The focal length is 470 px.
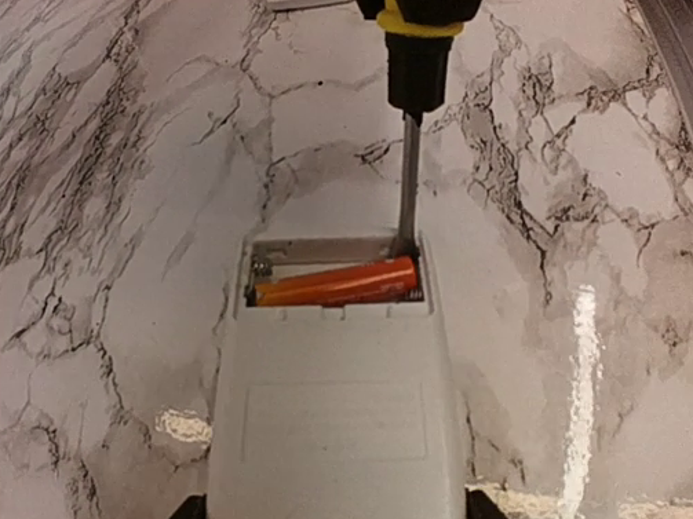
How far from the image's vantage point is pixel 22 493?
0.116 meters

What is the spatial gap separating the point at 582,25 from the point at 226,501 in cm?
24.8

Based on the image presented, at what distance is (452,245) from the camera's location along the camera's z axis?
0.467 feet

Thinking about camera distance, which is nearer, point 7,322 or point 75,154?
point 7,322

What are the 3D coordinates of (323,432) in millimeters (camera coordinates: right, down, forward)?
(-5, 35, 90)

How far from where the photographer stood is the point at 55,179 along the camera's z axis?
0.190m

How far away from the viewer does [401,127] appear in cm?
17.1

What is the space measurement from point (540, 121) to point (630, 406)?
0.109 meters

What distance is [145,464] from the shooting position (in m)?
0.119

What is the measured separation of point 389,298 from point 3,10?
1.856 ft

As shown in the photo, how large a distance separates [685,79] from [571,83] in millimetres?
66

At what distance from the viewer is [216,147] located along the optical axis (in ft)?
0.593

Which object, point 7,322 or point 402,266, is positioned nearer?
point 402,266

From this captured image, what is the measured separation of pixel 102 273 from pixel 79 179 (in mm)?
60

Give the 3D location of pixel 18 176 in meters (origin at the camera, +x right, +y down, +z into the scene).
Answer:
(-0.170, -0.045, 0.199)

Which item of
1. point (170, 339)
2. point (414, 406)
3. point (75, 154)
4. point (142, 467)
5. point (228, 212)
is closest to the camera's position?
point (414, 406)

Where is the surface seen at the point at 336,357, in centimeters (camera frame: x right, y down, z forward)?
(-0.2, 2.2, 10.2)

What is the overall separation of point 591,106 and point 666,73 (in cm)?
5.7

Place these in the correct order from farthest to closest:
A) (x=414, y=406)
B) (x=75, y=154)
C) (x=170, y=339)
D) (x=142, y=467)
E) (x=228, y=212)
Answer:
(x=75, y=154), (x=228, y=212), (x=170, y=339), (x=142, y=467), (x=414, y=406)

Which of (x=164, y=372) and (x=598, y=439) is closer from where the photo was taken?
(x=598, y=439)

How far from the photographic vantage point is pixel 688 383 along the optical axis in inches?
4.25

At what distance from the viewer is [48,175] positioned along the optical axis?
19.4 centimetres

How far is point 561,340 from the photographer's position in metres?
0.121
